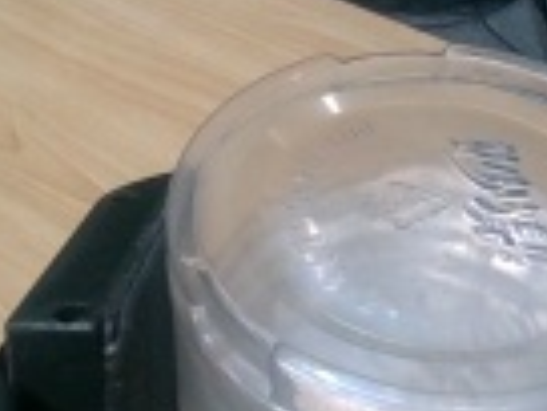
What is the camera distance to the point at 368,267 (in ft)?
0.27

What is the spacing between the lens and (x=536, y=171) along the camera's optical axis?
3.54 inches

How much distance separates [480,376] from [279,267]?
0.02 metres

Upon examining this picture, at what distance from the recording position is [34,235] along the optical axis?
1.207 ft

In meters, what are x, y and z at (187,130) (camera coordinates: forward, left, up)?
(0.416, 0.040, 0.035)

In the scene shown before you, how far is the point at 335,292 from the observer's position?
8.0cm

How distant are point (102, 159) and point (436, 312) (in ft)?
1.11

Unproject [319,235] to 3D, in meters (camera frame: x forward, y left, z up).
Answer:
(0.086, -0.005, -0.003)

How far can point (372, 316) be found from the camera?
0.256 ft

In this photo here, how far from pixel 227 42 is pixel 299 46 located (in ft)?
0.13

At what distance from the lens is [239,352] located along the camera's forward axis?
0.08m

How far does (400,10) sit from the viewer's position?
1632mm

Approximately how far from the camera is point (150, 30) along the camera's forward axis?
482mm

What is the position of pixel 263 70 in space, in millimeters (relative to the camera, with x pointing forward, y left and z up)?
(450, 4, 69)

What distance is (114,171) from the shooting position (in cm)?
39.6

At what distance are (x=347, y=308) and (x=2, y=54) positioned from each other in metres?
0.43

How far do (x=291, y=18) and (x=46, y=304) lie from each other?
0.43m
